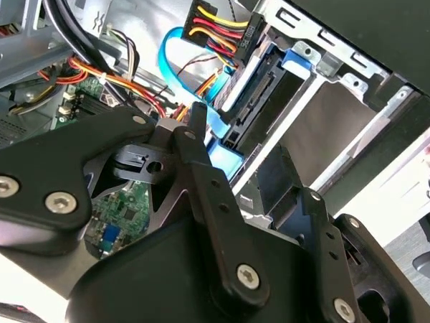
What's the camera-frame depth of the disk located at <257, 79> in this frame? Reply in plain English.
The depth is 0.177 m.
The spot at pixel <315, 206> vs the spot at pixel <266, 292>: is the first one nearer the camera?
No.
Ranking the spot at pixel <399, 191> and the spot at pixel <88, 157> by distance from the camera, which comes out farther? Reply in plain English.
I think the spot at pixel <399, 191>.
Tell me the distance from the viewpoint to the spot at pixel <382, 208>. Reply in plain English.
I'd estimate 0.416 m.
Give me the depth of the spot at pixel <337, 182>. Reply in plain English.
Somewhere near 0.184 m.
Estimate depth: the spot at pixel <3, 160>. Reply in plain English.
Estimated at 0.067 m.
